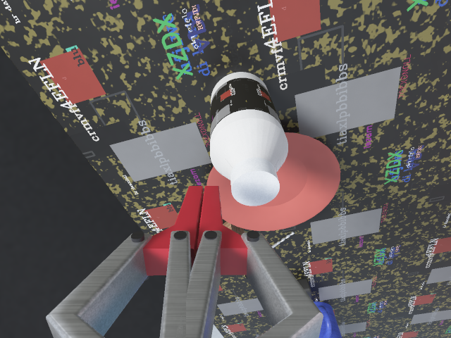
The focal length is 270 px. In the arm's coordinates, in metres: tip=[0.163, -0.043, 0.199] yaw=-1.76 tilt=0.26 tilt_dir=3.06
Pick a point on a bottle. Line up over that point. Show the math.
Bottle: at (246, 138)
Spot straight below the gripper: (208, 85)
Offset right in the image ≈ 0.027 m
Offset up in the image ≈ 0.004 m
Image right, in the arm's axes = (cos(yaw), sin(yaw)) = (cos(-1.76), sin(-1.76)) = (-0.188, -0.982)
Image up, in the arm's axes = (-sin(yaw), cos(yaw)) = (0.982, -0.188)
Move = offset right * image right + offset up * image up = 0.027 * (-0.188, -0.982) + 0.004 * (0.982, -0.188) = (-0.001, -0.027) m
New position = tip + move = (0.163, -0.043) + (-0.001, -0.027) = (0.162, -0.070) m
Length of the move = sqrt((-0.001)^2 + (-0.027)^2) = 0.027 m
Already lined up (within 0.02 m)? 0.027 >= 0.02, so no
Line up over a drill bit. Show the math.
Drill bit: at (282, 240)
Spot straight below the gripper: (208, 85)
Offset right in the image ≈ 0.103 m
Offset up in the image ≈ -0.241 m
Image right, in the arm's axes = (cos(yaw), sin(yaw)) = (cos(-1.76), sin(-1.76)) = (-0.188, -0.982)
Image up, in the arm's axes = (-sin(yaw), cos(yaw)) = (0.982, -0.188)
Move = offset right * image right + offset up * image up = 0.103 * (-0.188, -0.982) + (-0.241) * (0.982, -0.188) = (-0.256, -0.056) m
New position = tip + move = (0.163, -0.043) + (-0.256, -0.056) = (-0.093, -0.099) m
Length of the move = sqrt((-0.256)^2 + (-0.056)^2) = 0.262 m
Already lined up (within 0.02 m)? 0.262 >= 0.02, so no
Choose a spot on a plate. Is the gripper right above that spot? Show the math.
Plate: at (297, 191)
Spot straight below the gripper: (208, 85)
Offset right in the image ≈ 0.108 m
Offset up in the image ≈ -0.138 m
Image right, in the arm's axes = (cos(yaw), sin(yaw)) = (cos(-1.76), sin(-1.76)) = (-0.188, -0.982)
Image up, in the arm's axes = (-sin(yaw), cos(yaw)) = (0.982, -0.188)
Move = offset right * image right + offset up * image up = 0.108 * (-0.188, -0.982) + (-0.138) * (0.982, -0.188) = (-0.156, -0.080) m
New position = tip + move = (0.163, -0.043) + (-0.156, -0.080) = (0.007, -0.123) m
Length of the move = sqrt((-0.156)^2 + (-0.080)^2) = 0.175 m
Lined up (within 0.02 m)? 0.175 >= 0.02, so no
